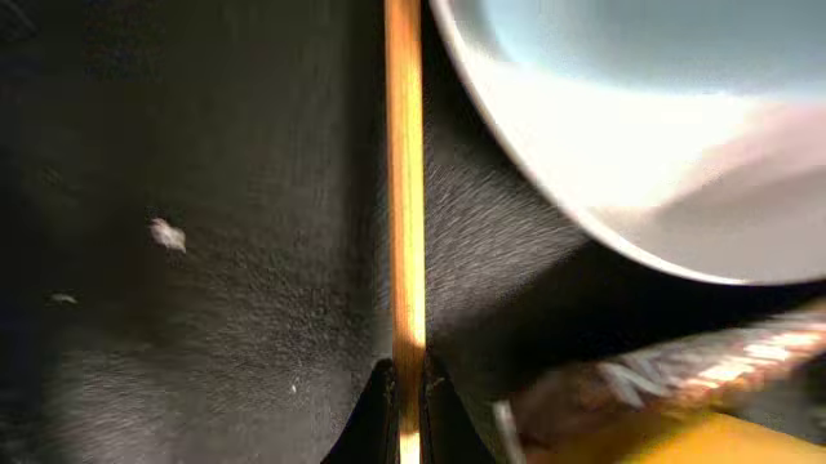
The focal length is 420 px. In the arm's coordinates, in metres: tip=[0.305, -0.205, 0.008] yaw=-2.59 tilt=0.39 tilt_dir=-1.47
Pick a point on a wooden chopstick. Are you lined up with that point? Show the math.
Wooden chopstick: at (408, 45)
Where the gripper would land: (399, 352)
Offset right in the picture ≈ 0.000 m
Offset up in the picture ≈ 0.074 m
Picture right, in the arm's axes = (cos(yaw), sin(yaw)) = (cos(-2.59), sin(-2.59)) = (-0.852, -0.524)
Picture up, in the arm's axes = (-sin(yaw), cos(yaw)) = (0.524, -0.852)
Move = offset right * picture right + offset up * picture up = 0.000 * (-0.852, -0.524) + 0.074 * (0.524, -0.852) = (0.039, -0.063) m
Goal = tip + move = (0.305, -0.205) + (0.039, -0.063) = (0.344, -0.268) m
Distance to move = sqrt(0.039^2 + (-0.063)^2) = 0.074 m
Lined up (within 0.02 m)? 0.074 >= 0.02, so no
